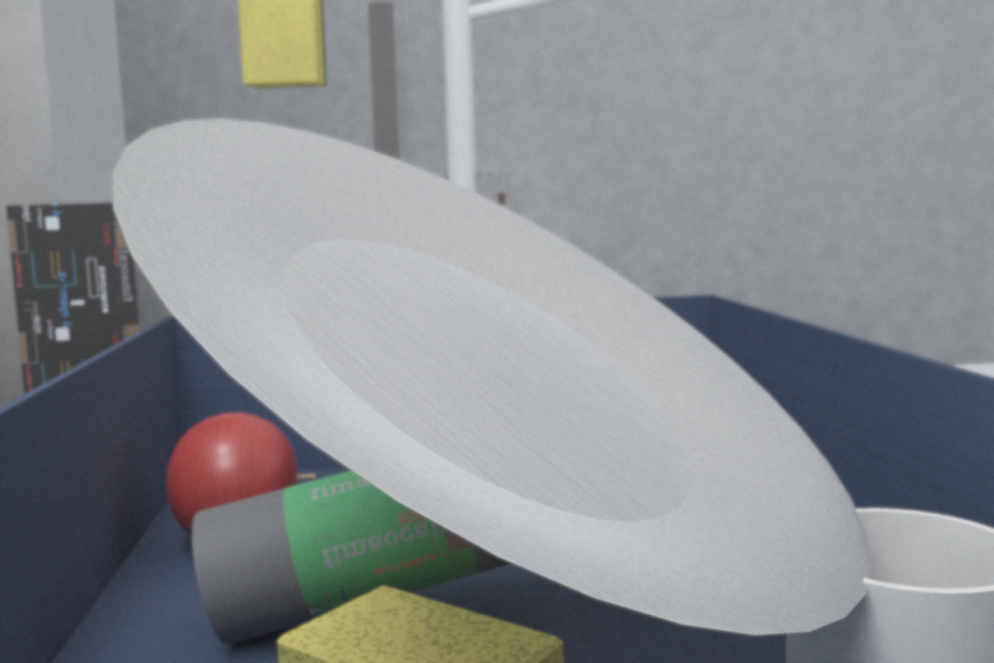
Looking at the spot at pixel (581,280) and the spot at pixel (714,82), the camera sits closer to the spot at pixel (581,280).
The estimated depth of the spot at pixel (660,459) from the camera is 0.327 metres.
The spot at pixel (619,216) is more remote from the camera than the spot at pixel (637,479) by 3.150 metres.
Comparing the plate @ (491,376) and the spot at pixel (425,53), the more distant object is the spot at pixel (425,53).
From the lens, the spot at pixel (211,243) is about 0.277 metres away.
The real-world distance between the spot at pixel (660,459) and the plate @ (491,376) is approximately 0.065 metres.
